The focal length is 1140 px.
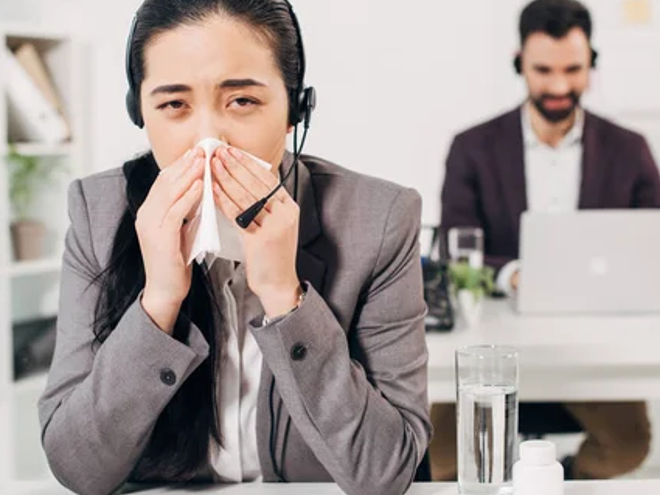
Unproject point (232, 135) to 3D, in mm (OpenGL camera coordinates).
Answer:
(-113, 130, -1323)

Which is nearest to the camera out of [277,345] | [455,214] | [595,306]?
[277,345]

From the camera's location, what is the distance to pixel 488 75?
12.7 feet

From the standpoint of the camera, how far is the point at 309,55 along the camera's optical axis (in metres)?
3.91

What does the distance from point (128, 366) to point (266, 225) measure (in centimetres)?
22

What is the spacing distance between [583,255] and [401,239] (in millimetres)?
1281

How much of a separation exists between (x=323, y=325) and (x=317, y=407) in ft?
0.31

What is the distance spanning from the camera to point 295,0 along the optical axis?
3.91 metres

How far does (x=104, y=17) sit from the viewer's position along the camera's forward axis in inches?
157

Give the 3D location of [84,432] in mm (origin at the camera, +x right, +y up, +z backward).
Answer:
(-283, -213, -1325)

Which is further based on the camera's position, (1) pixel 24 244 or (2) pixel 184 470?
(1) pixel 24 244

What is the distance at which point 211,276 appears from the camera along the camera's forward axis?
1.46m

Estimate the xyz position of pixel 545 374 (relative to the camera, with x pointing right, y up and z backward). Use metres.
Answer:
(0.46, -0.27, -2.43)

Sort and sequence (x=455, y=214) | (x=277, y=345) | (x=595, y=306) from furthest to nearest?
(x=455, y=214) → (x=595, y=306) → (x=277, y=345)

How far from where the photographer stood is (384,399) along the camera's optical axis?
1371 mm

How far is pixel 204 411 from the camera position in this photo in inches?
55.3

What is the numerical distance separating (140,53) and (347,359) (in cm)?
44

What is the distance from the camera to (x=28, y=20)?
387cm

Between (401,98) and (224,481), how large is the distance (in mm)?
2650

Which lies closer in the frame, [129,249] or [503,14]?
[129,249]

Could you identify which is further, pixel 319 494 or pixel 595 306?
pixel 595 306

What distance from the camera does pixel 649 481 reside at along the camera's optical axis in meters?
1.33

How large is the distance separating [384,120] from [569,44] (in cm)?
74
